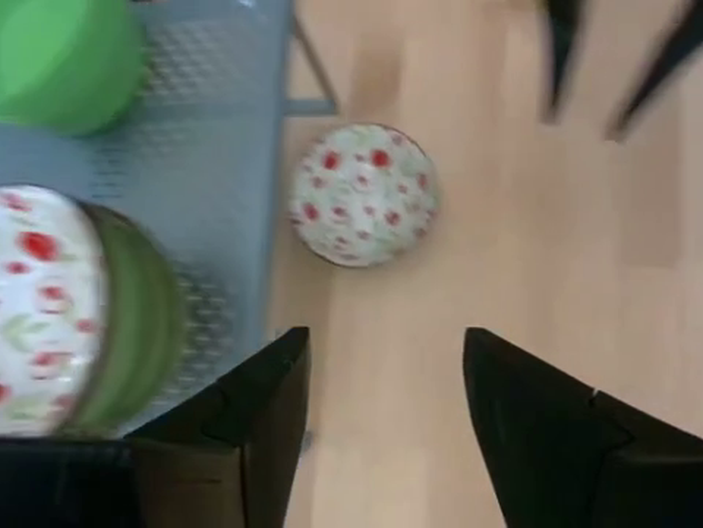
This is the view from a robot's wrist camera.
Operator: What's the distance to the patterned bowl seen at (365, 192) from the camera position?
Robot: About 0.434 m.
